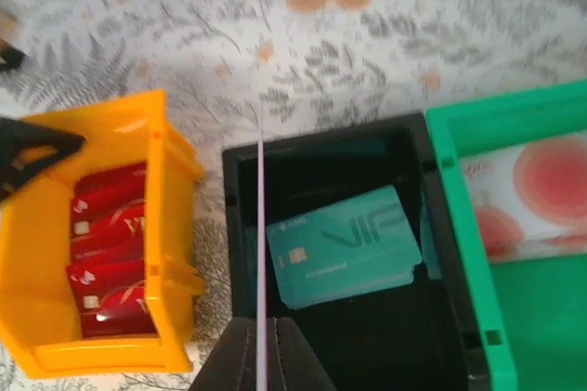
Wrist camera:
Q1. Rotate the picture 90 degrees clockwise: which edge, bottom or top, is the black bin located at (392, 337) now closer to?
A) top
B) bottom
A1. B

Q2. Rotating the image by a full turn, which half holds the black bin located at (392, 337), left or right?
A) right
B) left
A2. A

